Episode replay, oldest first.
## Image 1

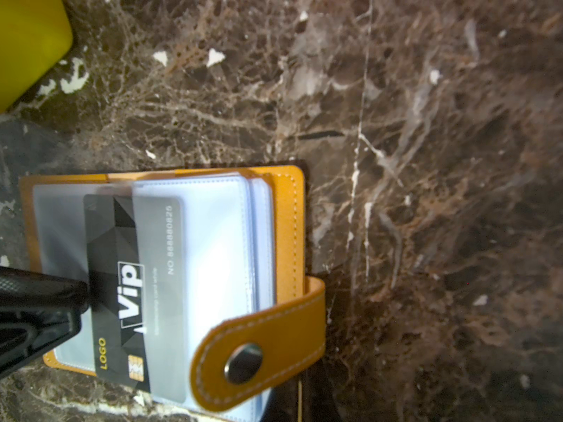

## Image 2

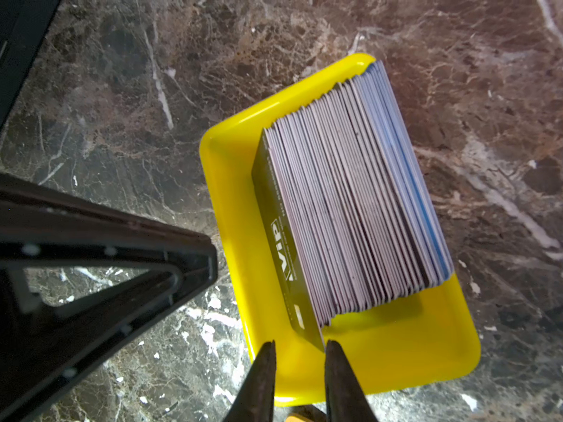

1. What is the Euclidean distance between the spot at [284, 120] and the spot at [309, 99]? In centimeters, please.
1.8 centimetres
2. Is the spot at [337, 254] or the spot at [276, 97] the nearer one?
the spot at [337, 254]
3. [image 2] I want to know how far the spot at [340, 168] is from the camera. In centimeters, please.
9.8 centimetres
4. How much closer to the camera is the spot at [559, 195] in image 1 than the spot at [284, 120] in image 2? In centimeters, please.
4.6 centimetres
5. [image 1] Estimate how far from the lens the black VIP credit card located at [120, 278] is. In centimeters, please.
11.3 centimetres
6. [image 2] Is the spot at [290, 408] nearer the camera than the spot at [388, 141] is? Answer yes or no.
no
